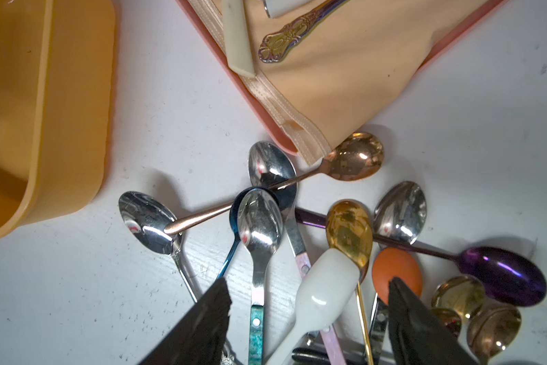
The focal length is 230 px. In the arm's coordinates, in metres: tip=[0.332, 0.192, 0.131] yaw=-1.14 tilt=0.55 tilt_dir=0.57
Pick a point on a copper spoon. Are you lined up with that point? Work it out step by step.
Copper spoon: pixel (355, 156)
Where the gripper would land: (316, 228)
Gap right in the image ~ 0.033 m
Gap up in the image ~ 0.060 m
Image right, in the arm's axes = (cos(yaw), sin(yaw)) = (cos(-1.14), sin(-1.14)) = (0.418, -0.909)
Image up, in the arm's axes = (-sin(yaw), cos(yaw)) = (0.909, 0.418)
Move = gap right * image right + gap up * image up = 0.033 * (0.418, -0.909) + 0.060 * (0.909, 0.418) = (0.068, -0.005) m
New position = tip + move = (0.332, 0.192) + (0.068, -0.005) = (0.400, 0.187) m
Distance to move = sqrt(0.068**2 + (-0.005)**2) = 0.068 m
Lined up (within 0.02 m)? 0.068 >= 0.02, so no
